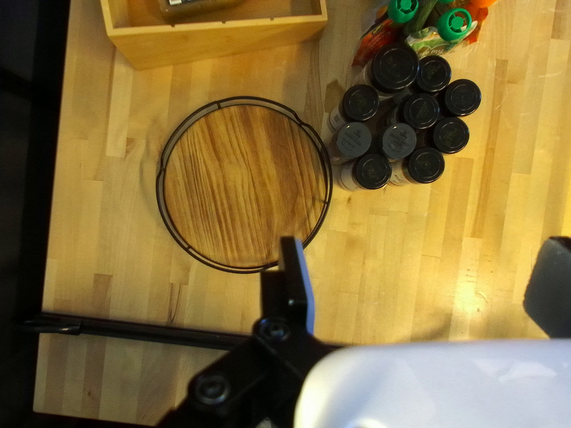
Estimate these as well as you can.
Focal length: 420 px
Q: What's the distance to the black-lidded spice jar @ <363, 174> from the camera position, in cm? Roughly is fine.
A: 50 cm or so.
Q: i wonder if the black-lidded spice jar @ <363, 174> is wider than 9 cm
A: no
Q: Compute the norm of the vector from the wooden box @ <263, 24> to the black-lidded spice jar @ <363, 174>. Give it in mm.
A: Looks like 223 mm.
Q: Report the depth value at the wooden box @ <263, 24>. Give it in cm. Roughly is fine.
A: Roughly 51 cm from the viewpoint.
